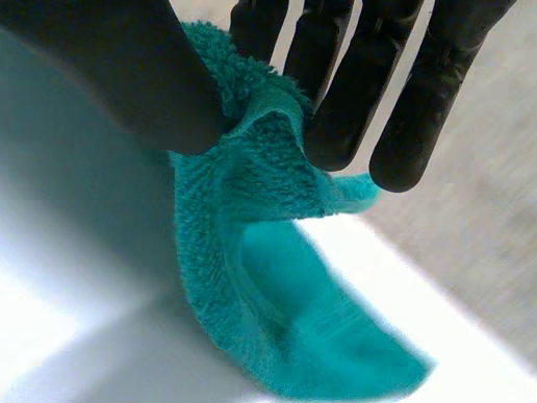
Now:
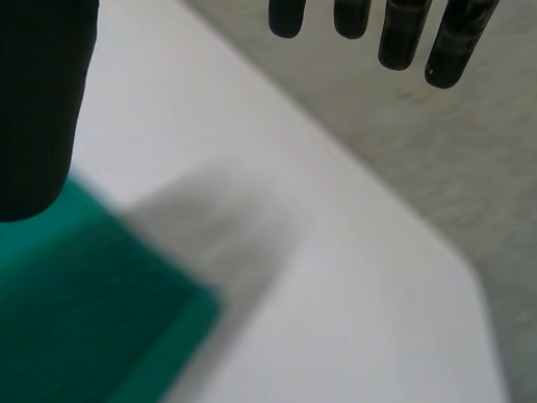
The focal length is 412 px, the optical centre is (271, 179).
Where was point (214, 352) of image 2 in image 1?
out of view
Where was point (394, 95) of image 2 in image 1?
[497, 252]
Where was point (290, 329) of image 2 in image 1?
out of view
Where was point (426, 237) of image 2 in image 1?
out of view
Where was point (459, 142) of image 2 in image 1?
out of view
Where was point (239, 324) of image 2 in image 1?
out of view
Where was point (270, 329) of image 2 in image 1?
out of view
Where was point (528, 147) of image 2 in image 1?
out of view
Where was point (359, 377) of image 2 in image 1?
out of view
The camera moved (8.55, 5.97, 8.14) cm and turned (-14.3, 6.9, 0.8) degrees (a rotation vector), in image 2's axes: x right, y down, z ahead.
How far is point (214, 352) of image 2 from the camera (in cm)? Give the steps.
Match in image 1: out of view, so can't triangulate
Estimated depth ≈ 22.0 cm
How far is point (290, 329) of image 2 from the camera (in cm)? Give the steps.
Match in image 1: out of view, so can't triangulate
Estimated depth ≈ 25.9 cm
